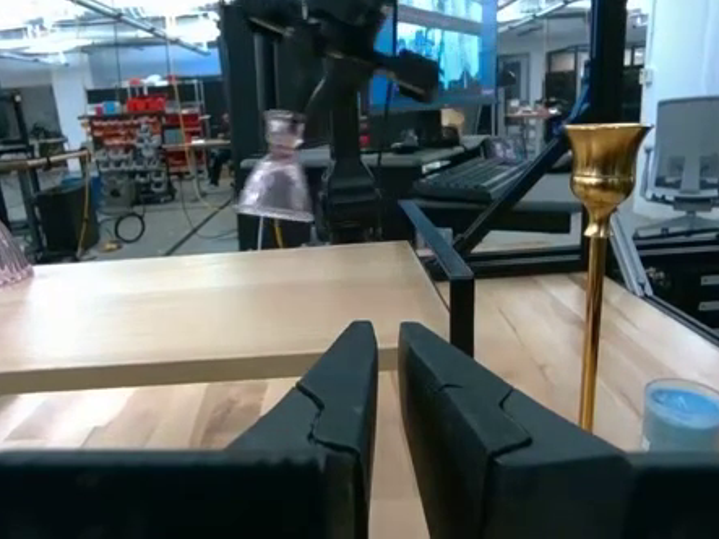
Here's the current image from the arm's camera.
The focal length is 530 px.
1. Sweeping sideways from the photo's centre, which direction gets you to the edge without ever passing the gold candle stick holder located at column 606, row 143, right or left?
left
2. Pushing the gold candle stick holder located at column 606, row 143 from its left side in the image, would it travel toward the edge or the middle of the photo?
the edge
